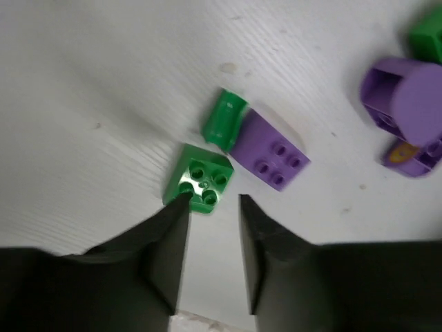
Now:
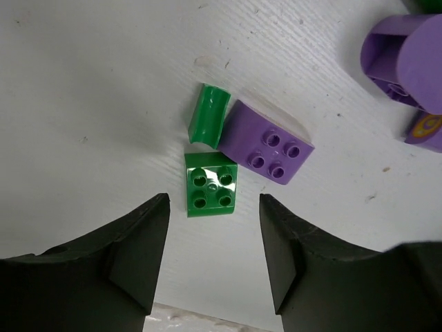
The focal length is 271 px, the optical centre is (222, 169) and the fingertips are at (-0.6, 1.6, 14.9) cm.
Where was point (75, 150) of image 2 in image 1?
[86, 134]
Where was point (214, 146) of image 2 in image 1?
[225, 150]
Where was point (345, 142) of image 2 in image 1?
[335, 159]
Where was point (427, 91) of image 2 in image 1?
[411, 125]
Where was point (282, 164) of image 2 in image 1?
[283, 173]
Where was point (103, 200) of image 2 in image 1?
[103, 186]
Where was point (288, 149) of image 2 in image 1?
[291, 159]
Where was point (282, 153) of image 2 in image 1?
[285, 162]
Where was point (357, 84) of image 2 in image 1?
[352, 109]
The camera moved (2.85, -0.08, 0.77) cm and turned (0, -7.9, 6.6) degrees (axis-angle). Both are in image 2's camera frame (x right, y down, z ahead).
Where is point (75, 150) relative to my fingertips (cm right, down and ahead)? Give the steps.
In image 1: (86, 134)
Lens distortion: small
Without the rotation = (86, 134) rotated by (0, 7.9, -6.6) degrees = (127, 149)
Disparity in x = 127 − 75 = 52 px
Pixels from centre = 127 − 222 = -95 px
Depth = (focal length × move right − pixels from centre × move ahead) / disparity = (271 × 2.85 − (-95) × 0.77) / 52 = (772.35 − (-73.15)) / 52 = 845.5 / 52 = 16.3 cm
Right of the camera = (x − centre x) × depth / focal length = (75 − 222) × 16.3 / 271 = -8.8 cm
Down from the camera = (y − centre y) × depth / focal length = (150 − 169) × 16.3 / 271 = -1.1 cm
Offset = (right, down, depth) − fingertips = (-8.8, -1.1, 16.3) − (-0.6, 1.6, 14.9) = (-8.2, -2.7, 1.4) cm
If I closed now, would that point be between the fingertips? no
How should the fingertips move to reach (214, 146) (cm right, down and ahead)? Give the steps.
In image 1: (225, 150)
Lens distortion: small
Without the rotation = (225, 150) rotated by (0, 7.9, -6.6) degrees = (260, 147)
Disparity in x = 260 − 214 = 46 px
Pixels from centre = 260 − 222 = 38 px
Depth = (focal length × move right − pixels from centre × move ahead) / disparity = (271 × 2.85 − 38 × 0.77) / 46 = (772.35 − 29.26) / 46 = 743.09 / 46 = 16.2 cm
Right of the camera = (x − centre x) × depth / focal length = (214 − 222) × 16.2 / 271 = -0.5 cm
Down from the camera = (y − centre y) × depth / focal length = (146 − 169) × 16.2 / 271 = -1.4 cm
Offset = (right, down, depth) − fingertips = (-0.5, -1.4, 16.2) − (-0.6, 1.6, 14.9) = (0.1, -3.0, 1.3) cm
If I closed now, would that point be between the fingertips? no
